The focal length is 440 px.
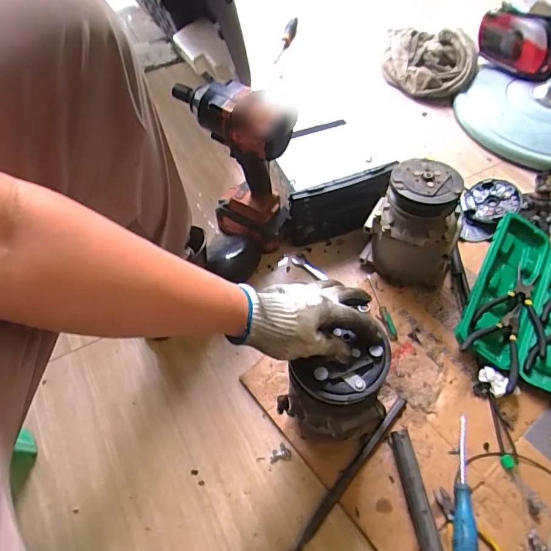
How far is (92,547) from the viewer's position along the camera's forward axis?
57.5 centimetres

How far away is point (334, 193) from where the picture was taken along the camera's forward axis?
2.548 feet

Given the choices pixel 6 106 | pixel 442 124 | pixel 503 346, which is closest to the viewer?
pixel 6 106

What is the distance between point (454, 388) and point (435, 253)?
0.21m

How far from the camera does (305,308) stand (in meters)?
0.45

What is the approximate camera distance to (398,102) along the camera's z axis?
1.14 metres

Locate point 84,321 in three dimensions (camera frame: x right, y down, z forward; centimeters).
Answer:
(-14.7, 3.6, 33.8)

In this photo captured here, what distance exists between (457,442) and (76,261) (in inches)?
22.40

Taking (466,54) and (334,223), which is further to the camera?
(466,54)

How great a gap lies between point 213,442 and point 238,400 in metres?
0.07

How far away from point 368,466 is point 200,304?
38.7 centimetres

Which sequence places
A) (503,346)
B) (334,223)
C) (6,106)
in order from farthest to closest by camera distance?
1. (334,223)
2. (503,346)
3. (6,106)

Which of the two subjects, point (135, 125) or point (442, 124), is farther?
point (442, 124)

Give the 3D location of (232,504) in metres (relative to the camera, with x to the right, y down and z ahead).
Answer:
(-0.058, 0.311, 0.597)

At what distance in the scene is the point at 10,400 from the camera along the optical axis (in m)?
0.31

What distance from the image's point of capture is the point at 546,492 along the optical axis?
595 millimetres

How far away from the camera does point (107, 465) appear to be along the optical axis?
24.46 inches

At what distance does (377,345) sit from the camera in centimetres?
49.4

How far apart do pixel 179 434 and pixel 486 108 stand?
3.328 ft

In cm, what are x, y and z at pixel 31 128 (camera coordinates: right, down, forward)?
(-19.4, -11.7, 35.0)

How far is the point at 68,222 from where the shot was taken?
31.1cm

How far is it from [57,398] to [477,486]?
627 mm

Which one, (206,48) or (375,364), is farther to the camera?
(206,48)
